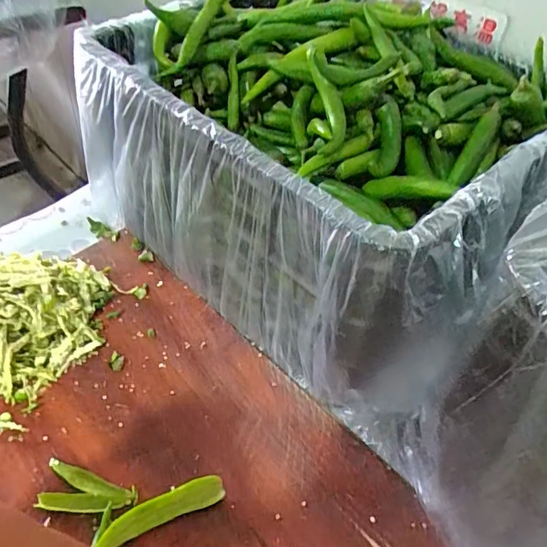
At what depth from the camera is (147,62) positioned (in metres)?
0.553

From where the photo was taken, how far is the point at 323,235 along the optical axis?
0.388 metres

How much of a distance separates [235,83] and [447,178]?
25.2cm

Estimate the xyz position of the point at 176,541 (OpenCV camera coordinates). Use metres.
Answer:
(-0.092, 0.256, 0.431)

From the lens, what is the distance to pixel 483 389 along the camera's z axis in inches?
13.88

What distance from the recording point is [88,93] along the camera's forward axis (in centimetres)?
52.2

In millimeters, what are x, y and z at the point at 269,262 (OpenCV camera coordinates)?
(-5, -10, 491)

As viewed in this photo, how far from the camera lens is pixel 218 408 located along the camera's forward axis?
529 mm

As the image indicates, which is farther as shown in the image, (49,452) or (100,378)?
(100,378)

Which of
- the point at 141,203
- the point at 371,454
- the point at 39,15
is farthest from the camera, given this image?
the point at 39,15

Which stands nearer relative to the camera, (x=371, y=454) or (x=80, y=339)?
(x=371, y=454)

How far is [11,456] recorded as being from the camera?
46.1 centimetres

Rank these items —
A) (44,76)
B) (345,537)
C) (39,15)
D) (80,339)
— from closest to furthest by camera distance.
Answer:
(345,537) → (80,339) → (39,15) → (44,76)

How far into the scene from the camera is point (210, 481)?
45.8 cm

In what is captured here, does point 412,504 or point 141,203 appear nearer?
point 412,504

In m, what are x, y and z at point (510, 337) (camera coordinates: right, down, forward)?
(0.158, 0.044, 0.326)

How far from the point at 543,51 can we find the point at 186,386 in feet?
1.765

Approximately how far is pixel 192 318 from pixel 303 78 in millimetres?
306

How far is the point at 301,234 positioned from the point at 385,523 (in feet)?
0.965

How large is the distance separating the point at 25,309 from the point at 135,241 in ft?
0.592

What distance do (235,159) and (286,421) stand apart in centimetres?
28.5

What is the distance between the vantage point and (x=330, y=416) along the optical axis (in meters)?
0.532

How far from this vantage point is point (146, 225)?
643 mm
